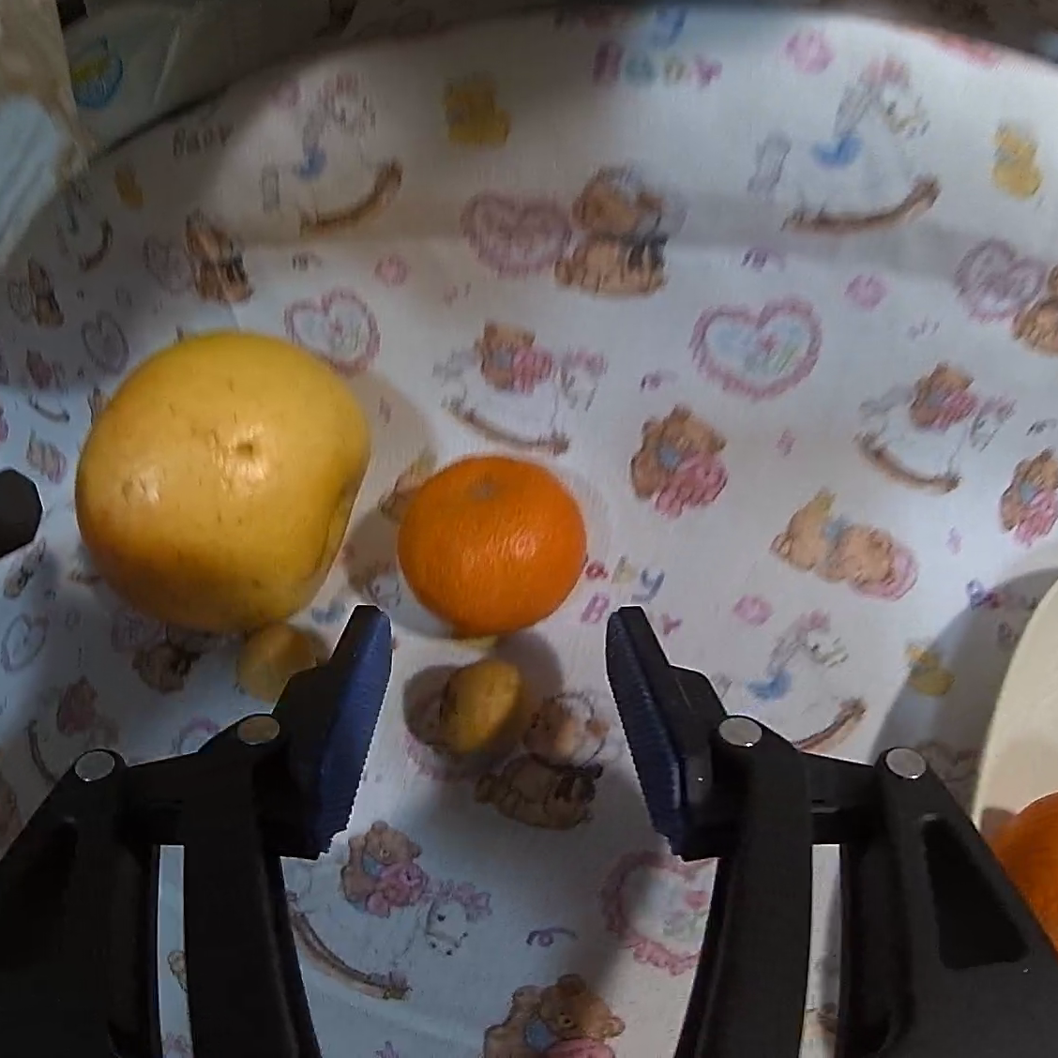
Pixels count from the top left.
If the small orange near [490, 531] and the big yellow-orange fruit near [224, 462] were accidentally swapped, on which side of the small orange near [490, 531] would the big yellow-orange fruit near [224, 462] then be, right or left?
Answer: right
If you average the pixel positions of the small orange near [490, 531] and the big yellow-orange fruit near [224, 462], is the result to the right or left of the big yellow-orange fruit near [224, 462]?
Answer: right
